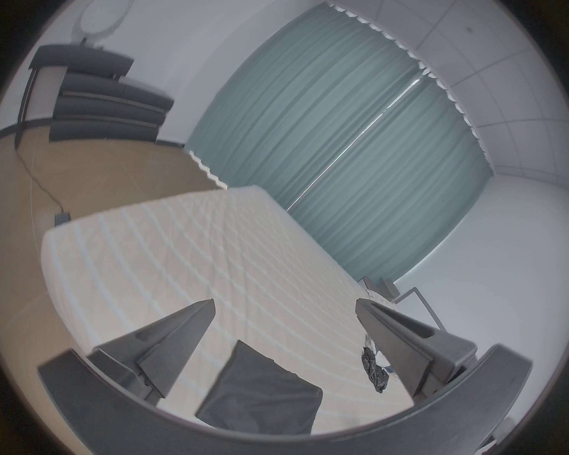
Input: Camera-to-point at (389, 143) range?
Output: I'd say 1.28 m.
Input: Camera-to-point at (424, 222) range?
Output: I'd say 1.43 m.
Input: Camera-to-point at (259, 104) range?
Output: I'd say 1.42 m.
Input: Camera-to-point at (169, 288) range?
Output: I'd say 0.31 m.
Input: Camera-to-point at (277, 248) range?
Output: I'd say 0.85 m.
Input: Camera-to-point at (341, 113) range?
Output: I'd say 1.30 m.
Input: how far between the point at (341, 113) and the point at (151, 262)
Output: They're about 1.86 m apart.
